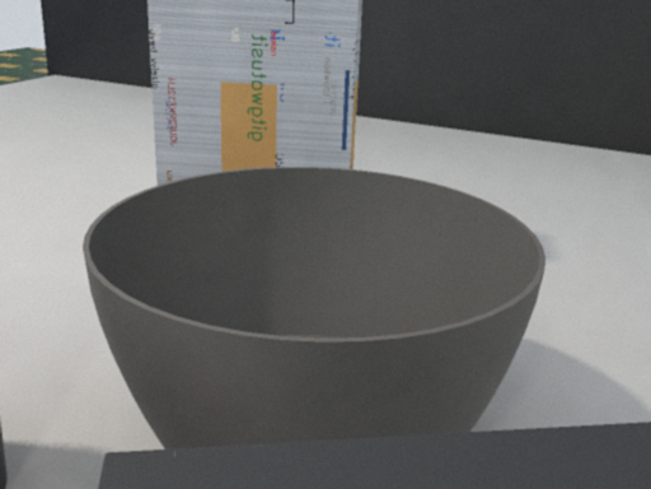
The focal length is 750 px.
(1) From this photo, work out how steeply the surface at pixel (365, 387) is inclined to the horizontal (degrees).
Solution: ~80 deg
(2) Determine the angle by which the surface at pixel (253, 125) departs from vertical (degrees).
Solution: ~0 deg
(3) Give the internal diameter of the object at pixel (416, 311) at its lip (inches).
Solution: ~6.1 inches
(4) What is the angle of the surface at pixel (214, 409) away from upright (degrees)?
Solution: ~14 deg
